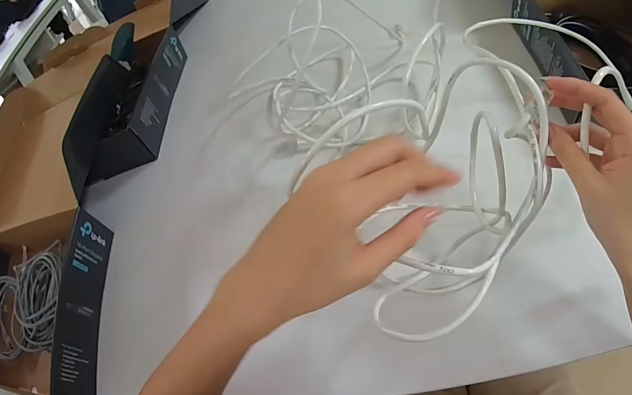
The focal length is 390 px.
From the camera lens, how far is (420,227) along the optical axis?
0.218 meters

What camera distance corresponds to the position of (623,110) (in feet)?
0.613

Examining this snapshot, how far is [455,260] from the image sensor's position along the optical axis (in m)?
0.348

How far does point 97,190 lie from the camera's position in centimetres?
56.1

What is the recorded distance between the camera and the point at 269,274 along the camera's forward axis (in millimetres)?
205

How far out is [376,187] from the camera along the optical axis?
197mm

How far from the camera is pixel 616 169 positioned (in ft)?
0.631

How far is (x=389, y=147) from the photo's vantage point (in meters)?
0.218

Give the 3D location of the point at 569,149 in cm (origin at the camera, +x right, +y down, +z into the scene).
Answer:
(16.2, -3.7, 21.9)

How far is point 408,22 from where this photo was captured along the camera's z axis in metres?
0.545
